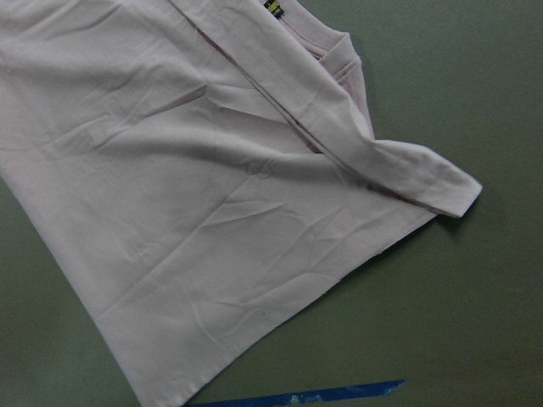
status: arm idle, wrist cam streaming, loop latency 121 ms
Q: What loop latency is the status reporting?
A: The reported loop latency is 121 ms.
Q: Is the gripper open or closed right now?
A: Can't tell, no gripper visible
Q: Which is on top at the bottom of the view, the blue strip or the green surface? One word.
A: Strip
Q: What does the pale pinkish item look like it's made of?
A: Soft fabric, probably cotton
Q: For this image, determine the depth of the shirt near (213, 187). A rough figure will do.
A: I'd say 33 cm.
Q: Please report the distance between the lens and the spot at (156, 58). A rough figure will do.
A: It's about 34 cm away.
